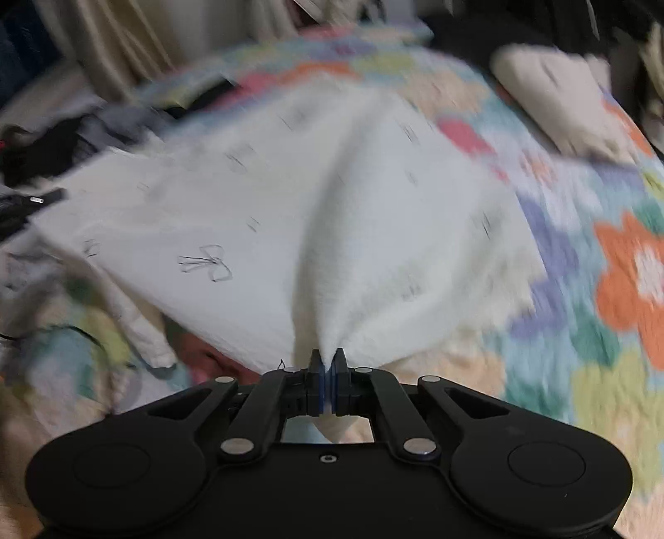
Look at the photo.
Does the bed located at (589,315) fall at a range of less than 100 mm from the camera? No.
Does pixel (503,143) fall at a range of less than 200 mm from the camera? No.
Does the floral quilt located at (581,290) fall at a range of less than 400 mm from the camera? Yes.
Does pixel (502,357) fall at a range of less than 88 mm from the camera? No.
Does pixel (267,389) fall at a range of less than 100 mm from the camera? Yes.
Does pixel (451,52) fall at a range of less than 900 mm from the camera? Yes.
